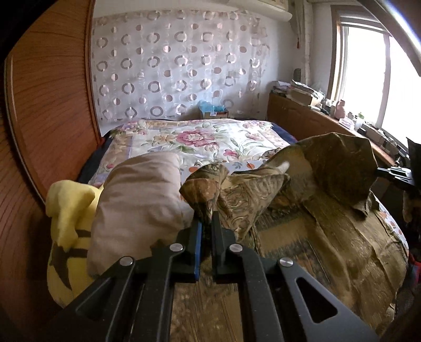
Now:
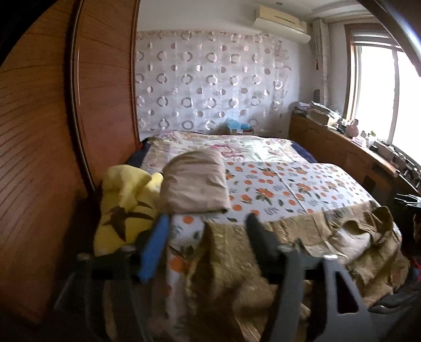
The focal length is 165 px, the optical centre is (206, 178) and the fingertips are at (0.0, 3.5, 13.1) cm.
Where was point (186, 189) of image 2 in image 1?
[115, 237]
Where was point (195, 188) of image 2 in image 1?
[128, 233]
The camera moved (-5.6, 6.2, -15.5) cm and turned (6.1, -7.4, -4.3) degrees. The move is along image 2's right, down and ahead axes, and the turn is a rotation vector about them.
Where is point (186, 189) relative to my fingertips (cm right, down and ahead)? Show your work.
Same point in image 1: (115, 237)
Lens distortion: too large to triangulate
Depth ≈ 33.3 cm
Right of the camera = (x − centre x) × depth / focal length = (186 − 206) × 33.3 / 165 = -4.0 cm
Down from the camera = (y − centre y) × depth / focal length = (189 − 178) × 33.3 / 165 = 2.2 cm
From the fingertips = (right, down, depth) − fingertips = (-4.0, 2.2, 33.3) − (0.0, 3.5, 13.1) = (-4.0, -1.3, 20.2) cm
Between the fingers? no
